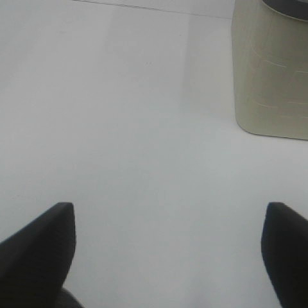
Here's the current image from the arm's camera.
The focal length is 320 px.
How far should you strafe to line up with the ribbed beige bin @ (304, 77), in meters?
right by 0.164 meters
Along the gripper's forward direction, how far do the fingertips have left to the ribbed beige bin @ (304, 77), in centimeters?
about 27.7 centimeters
